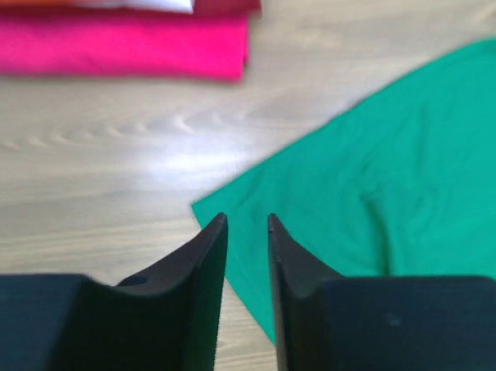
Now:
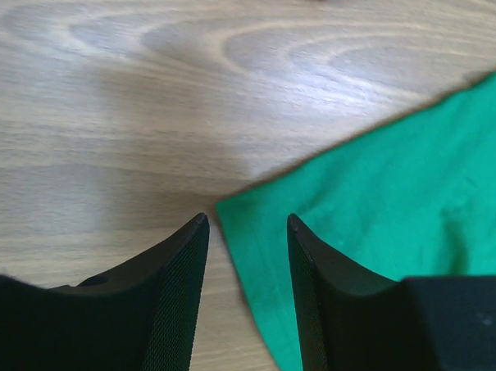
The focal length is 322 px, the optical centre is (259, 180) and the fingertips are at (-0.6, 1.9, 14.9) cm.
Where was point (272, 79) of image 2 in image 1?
[212, 133]
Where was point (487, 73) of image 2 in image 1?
[360, 99]
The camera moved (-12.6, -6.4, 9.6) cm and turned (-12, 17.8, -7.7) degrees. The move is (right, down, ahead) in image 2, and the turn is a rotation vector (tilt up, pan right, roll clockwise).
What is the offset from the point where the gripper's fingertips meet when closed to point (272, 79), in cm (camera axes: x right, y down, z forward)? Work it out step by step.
Match in image 1: (212, 133)
Lens distortion: small
With the camera's turn undone = (212, 133) rotated by (12, -17.8, 7.7) degrees = (108, 37)
Parallax in x = 108 - 272 = -164 px
Pixels from centre = 108 - 259 = -151 px
Depth = (focal length × move right - pixels from centre × move ahead) / parallax = (322 × (-12.6) - (-151) × 9.6) / (-164) = (-4057.2 - (-1449.6)) / (-164) = -2607.6 / (-164) = 15.9 cm
Right of the camera = (x - centre x) × depth / focal length = (272 - 259) × 15.9 / 322 = 0.6 cm
Down from the camera = (y - centre y) × depth / focal length = (79 - 180) × 15.9 / 322 = -5.0 cm
Offset = (right, down, depth) - fingertips = (0.6, -5.0, 15.9) - (-0.6, 1.9, 14.9) = (1.2, -6.9, 1.0) cm
Between the fingers? no
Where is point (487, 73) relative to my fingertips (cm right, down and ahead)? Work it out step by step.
Match in image 1: (360, 99)
Lens distortion: small
With the camera's turn undone = (360, 99) rotated by (12, -17.8, 7.7) degrees = (275, 37)
Parallax in x = 275 - 487 = -212 px
Pixels from centre = 275 - 259 = 16 px
Depth = (focal length × move right - pixels from centre × move ahead) / parallax = (322 × (-12.6) - 16 × 9.6) / (-212) = (-4057.2 - 153.6) / (-212) = -4210.8 / (-212) = 19.9 cm
Right of the camera ≈ 14.3 cm
Down from the camera ≈ -6.7 cm
Offset = (right, down, depth) - fingertips = (14.3, -6.7, 19.9) - (-0.6, 1.9, 14.9) = (14.9, -8.6, 5.0) cm
Between the fingers? no
